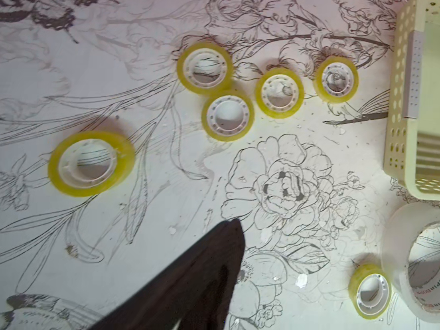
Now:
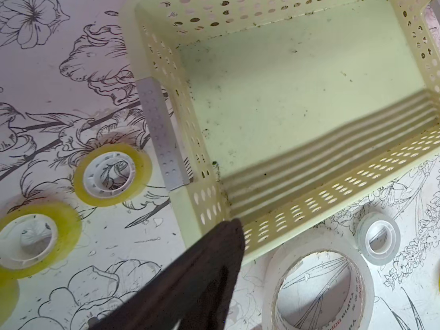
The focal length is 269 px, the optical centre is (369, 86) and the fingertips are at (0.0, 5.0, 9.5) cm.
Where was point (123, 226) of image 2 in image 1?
[322, 120]
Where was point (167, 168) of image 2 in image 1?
[412, 101]
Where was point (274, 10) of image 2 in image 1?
out of view
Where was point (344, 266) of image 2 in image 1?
out of view
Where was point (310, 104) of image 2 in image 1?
out of view
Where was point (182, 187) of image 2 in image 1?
[414, 119]
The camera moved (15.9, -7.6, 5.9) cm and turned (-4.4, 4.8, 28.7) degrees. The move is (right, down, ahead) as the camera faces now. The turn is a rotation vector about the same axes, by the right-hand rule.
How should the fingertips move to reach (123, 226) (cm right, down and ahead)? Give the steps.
Match in image 1: (322, 120)
Lens distortion: small
With the camera's turn undone = (322, 120) rotated by (4.4, -4.8, -28.7) degrees = (317, 124)
Parallax in x = 317 − 123 = 194 px
Pixels from centre = 317 − 369 = -52 px
Depth = (focal length × move right − pixels from centre × move ahead) / parallax = (269 × 15.9 − (-52) × 5.9) / 194 = (4277.1 − (-306.8)) / 194 = 4583.9 / 194 = 23.6 cm
Right of the camera ≈ -21.6 cm
Down from the camera ≈ 11.7 cm
Offset = (right, down, depth) − fingertips = (-21.6, 11.7, 23.6) − (0.0, 5.0, 9.5) = (-21.6, 6.7, 14.1) cm
Is that point where the fingertips would close? no
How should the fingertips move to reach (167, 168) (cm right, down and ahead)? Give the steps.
Match in image 1: (412, 101)
Lens distortion: small
With the camera's turn undone = (412, 101) rotated by (4.4, -4.8, -28.7) degrees = (387, 64)
Parallax in x = 387 − 167 = 220 px
Pixels from centre = 387 − 369 = 18 px
Depth = (focal length × move right − pixels from centre × move ahead) / parallax = (269 × 15.9 − 18 × 5.9) / 220 = (4277.1 − 106.2) / 220 = 4170.9 / 220 = 19.0 cm
Right of the camera ≈ -14.2 cm
Down from the camera ≈ 5.5 cm
Offset = (right, down, depth) − fingertips = (-14.2, 5.5, 19.0) − (0.0, 5.0, 9.5) = (-14.2, 0.5, 9.5) cm
Is that point where the fingertips would close? no
